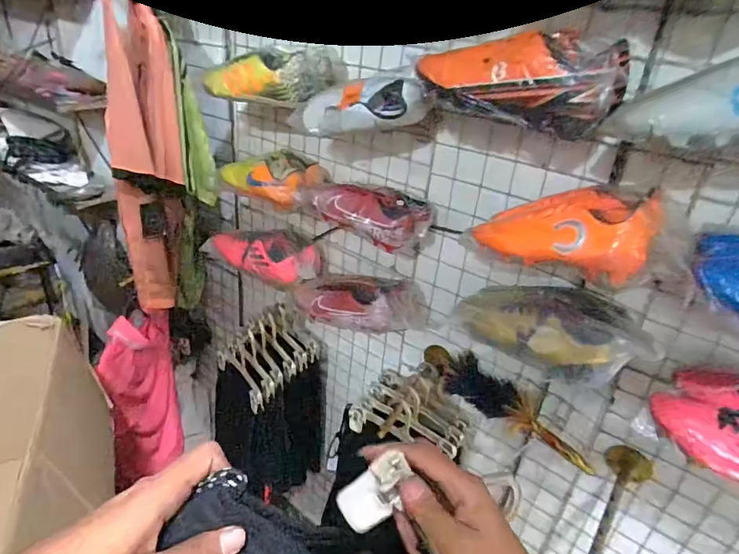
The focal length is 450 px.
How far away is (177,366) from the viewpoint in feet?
5.31

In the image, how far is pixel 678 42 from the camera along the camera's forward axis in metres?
0.61

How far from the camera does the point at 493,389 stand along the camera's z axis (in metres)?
0.88

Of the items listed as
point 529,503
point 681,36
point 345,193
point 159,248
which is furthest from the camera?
point 159,248

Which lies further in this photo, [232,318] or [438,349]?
[232,318]

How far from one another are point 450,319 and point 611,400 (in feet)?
1.11

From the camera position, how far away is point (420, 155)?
0.91m

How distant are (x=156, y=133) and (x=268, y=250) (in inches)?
14.11

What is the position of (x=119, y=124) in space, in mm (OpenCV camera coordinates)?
(-532, -324, 959)

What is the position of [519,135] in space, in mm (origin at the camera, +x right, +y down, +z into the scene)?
(261, -245, 782)

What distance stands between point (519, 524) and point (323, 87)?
1043mm

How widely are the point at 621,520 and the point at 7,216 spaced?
243.5 cm

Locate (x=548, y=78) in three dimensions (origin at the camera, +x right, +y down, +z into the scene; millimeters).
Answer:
(220, -244, 554)

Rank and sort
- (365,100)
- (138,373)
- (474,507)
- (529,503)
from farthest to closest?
1. (138,373)
2. (529,503)
3. (365,100)
4. (474,507)

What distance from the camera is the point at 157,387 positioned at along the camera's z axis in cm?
152.4

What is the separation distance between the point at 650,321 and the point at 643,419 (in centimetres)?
18.3

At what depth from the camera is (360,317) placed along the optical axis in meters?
0.92

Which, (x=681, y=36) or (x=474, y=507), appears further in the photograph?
(x=681, y=36)

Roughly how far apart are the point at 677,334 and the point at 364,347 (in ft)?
2.29

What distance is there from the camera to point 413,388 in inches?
37.47

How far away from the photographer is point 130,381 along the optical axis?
1.32 metres

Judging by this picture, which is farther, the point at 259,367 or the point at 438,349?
the point at 259,367

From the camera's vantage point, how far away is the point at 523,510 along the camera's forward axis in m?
1.03
